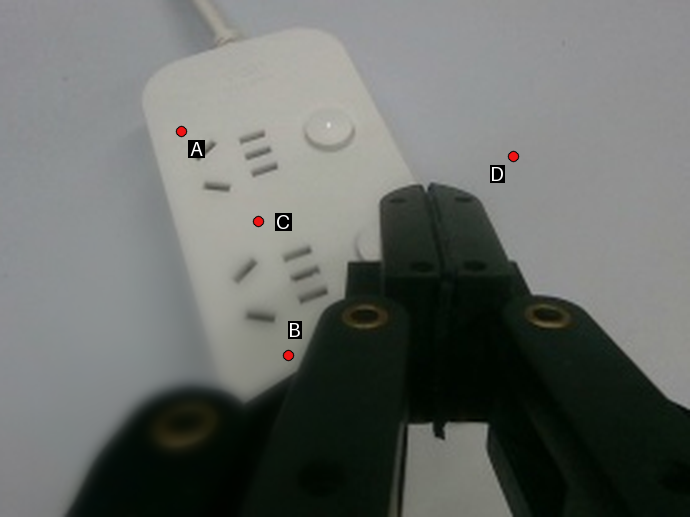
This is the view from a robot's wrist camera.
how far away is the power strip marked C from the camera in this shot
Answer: 6.1 inches
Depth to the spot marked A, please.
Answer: 6.7 inches
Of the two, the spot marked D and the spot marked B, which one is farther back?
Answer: the spot marked D
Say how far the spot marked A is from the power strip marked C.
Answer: 1.6 inches
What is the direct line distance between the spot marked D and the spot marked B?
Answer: 4.5 inches
